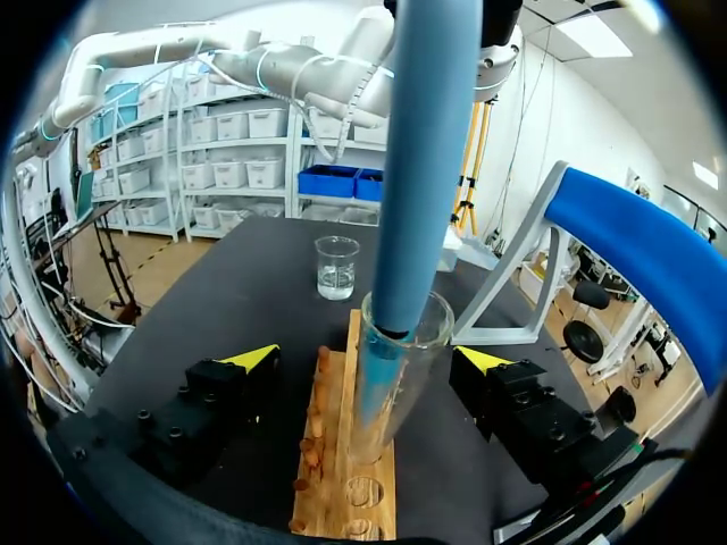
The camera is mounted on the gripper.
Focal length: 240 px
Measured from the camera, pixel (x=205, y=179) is 1.64 metres away.
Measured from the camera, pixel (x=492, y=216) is 2.30 metres away.
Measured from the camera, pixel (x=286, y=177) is 1.65 metres away.
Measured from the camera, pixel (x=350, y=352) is 0.18 metres away.
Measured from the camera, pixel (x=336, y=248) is 0.37 metres away.
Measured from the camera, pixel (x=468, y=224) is 2.31 metres away.
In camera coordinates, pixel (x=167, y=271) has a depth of 1.47 metres.
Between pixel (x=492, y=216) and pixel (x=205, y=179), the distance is 2.84 metres.
